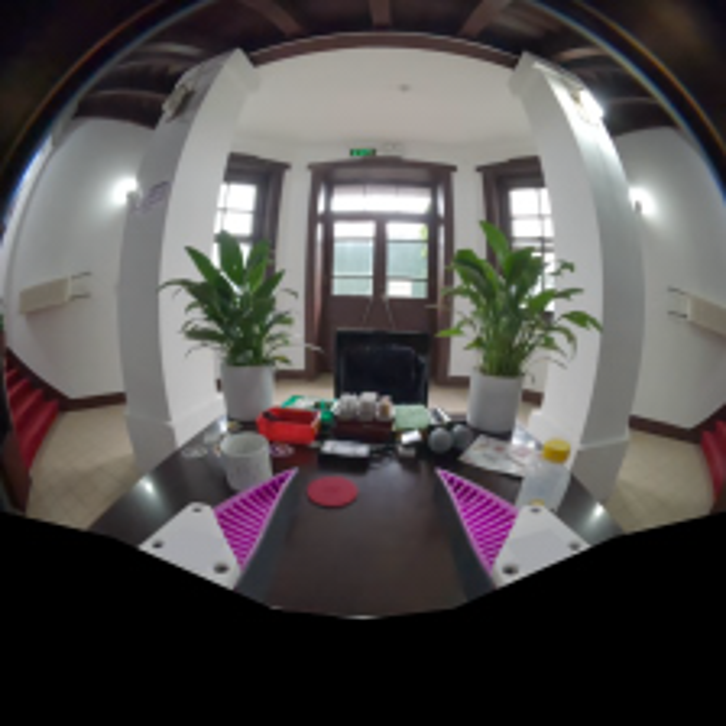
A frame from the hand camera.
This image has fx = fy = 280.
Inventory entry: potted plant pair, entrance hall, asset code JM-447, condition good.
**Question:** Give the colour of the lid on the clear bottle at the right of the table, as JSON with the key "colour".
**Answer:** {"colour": "yellow"}

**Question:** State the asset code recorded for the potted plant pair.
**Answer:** JM-447

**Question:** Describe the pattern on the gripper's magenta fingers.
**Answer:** rows of parallel ribs

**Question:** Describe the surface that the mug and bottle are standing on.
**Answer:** a dark, glossy tabletop

**Question:** Give me the depth of the yellow cap located at (555, 452).
**Answer:** 0.9 feet

